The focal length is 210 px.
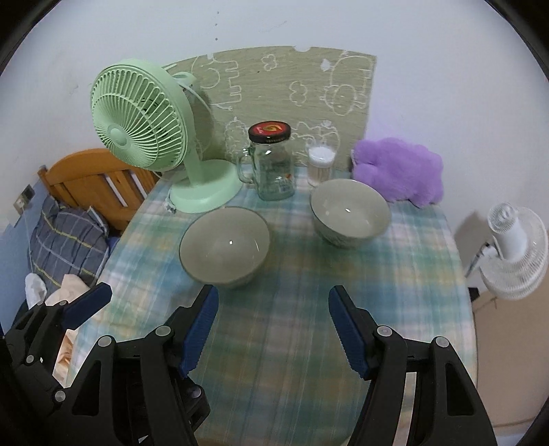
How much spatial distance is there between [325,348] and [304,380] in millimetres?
51

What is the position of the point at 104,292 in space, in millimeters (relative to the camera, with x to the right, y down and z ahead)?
(-137, 47, 128)

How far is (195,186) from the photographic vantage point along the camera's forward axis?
0.425m

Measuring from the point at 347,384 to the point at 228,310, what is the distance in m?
0.192

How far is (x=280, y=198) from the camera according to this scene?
407mm

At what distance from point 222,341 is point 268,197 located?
0.879 ft

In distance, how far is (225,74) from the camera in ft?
1.094

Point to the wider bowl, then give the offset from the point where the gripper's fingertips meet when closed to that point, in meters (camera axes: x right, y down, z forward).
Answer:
(225, 247), offset (-0.075, -0.017, 0.191)

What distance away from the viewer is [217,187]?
1.378ft

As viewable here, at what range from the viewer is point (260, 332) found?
0.262m

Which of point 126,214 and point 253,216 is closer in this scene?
point 253,216

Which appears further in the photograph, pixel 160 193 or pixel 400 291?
pixel 160 193

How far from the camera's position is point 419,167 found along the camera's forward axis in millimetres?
333

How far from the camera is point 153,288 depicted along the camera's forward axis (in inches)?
12.07

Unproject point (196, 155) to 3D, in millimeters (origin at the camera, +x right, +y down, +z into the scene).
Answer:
(-155, -160, 390)

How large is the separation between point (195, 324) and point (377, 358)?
7.5 centimetres

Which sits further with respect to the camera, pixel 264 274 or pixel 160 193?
pixel 160 193

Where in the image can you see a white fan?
[515, 247]

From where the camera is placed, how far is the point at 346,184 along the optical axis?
33.6cm
